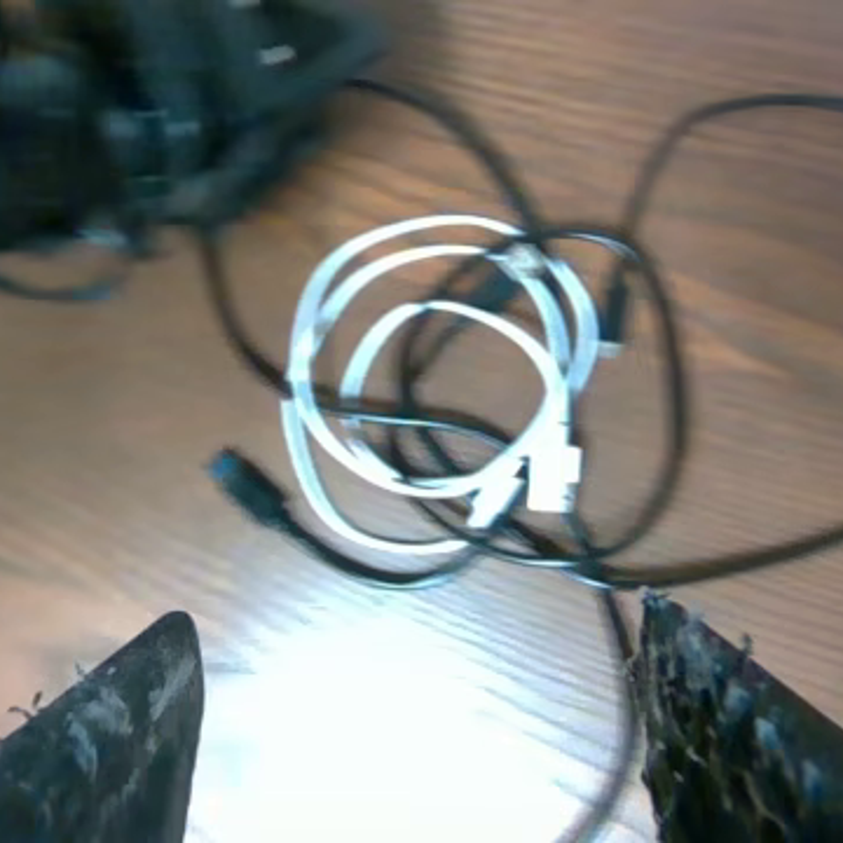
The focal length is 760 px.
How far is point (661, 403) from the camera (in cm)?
29.1
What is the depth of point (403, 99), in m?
0.33
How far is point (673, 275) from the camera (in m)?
0.29
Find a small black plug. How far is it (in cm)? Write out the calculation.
Location: (240, 478)
Edge pixels: (218, 456), (286, 524)
Apparent size = √((286 - 218)² + (524 - 456)²) = 96 px
True size ≈ 4.4 cm
Distance from the camera = focal length · true size / apparent size = 760 · 4.4 / 96 = 34.8 cm
